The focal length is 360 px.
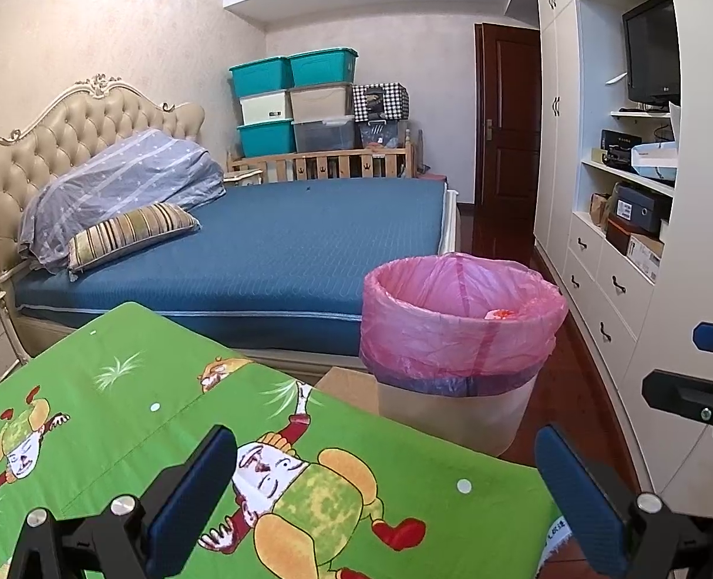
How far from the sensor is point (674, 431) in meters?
0.605

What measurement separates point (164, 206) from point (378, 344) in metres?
1.277

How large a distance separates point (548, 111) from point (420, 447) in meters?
2.600

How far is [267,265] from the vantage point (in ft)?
3.018

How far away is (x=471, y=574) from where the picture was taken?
147 mm

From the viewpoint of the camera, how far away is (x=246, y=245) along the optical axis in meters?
1.092

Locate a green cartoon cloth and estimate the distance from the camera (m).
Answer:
[177,430], 0.248 m

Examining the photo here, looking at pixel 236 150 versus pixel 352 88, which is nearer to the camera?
pixel 352 88

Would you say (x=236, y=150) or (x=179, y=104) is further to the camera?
(x=236, y=150)

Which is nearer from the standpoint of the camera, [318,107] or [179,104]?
[179,104]

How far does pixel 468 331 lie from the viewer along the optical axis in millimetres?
318

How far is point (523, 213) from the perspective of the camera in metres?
3.444

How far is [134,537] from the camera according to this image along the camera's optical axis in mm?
52

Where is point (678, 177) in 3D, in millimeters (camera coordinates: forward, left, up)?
(658, -860, 343)

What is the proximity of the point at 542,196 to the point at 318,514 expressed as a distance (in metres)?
2.721

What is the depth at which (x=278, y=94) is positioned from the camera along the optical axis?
2.943 m

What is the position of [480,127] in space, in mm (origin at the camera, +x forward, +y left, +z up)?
(3290, -1222, 1684)

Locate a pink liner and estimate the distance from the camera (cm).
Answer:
(460,347), 32.4 cm

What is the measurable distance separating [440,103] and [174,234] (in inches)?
126.48
